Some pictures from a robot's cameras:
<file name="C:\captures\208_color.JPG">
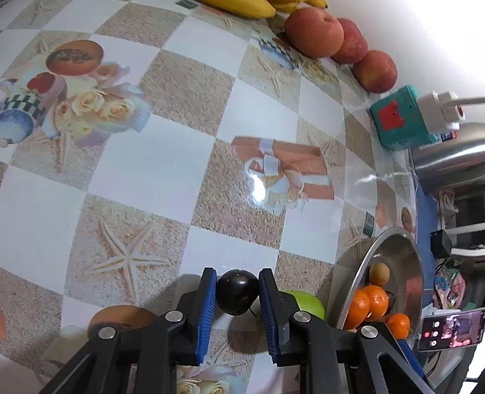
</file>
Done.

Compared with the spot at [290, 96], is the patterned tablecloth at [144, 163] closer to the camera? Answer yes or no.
yes
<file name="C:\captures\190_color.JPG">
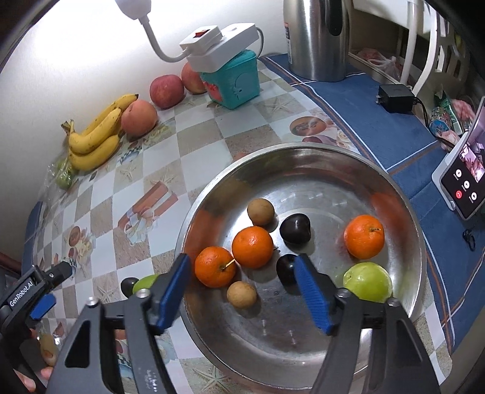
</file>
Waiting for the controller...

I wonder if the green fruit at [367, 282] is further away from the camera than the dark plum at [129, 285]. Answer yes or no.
no
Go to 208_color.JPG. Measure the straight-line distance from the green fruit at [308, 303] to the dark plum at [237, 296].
0.047 metres
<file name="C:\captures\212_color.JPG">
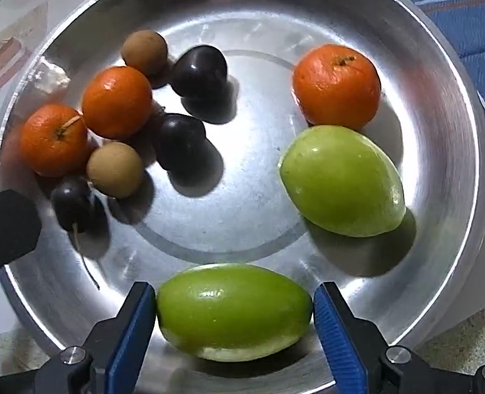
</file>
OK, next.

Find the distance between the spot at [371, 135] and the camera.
0.153 metres
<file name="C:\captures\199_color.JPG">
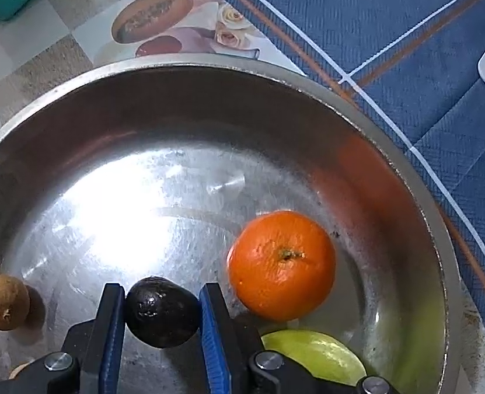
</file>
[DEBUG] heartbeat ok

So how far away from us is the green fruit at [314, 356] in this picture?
0.109 metres
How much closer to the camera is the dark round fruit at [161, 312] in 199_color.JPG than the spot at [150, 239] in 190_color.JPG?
0.101 metres
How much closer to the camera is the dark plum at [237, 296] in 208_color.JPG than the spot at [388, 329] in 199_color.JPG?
0.021 metres
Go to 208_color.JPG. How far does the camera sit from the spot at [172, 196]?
0.129 metres
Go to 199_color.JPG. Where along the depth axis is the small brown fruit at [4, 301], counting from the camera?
0.126 metres
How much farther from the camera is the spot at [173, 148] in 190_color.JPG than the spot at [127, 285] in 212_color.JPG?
0.113 metres
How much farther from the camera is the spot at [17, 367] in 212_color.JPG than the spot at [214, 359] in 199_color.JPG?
0.054 metres
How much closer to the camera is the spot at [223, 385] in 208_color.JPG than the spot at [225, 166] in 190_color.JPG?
0.107 metres
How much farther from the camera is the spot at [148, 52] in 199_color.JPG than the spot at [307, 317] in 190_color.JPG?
0.043 metres
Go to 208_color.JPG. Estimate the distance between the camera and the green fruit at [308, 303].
0.123 metres
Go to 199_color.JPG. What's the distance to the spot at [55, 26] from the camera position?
0.198 metres
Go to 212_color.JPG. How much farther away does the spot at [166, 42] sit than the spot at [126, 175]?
0.023 metres
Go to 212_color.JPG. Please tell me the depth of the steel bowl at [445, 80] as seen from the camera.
0.129 metres
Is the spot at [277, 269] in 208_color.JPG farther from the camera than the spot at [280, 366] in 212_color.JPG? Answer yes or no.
yes
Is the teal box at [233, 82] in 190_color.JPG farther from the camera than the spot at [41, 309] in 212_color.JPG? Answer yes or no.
yes
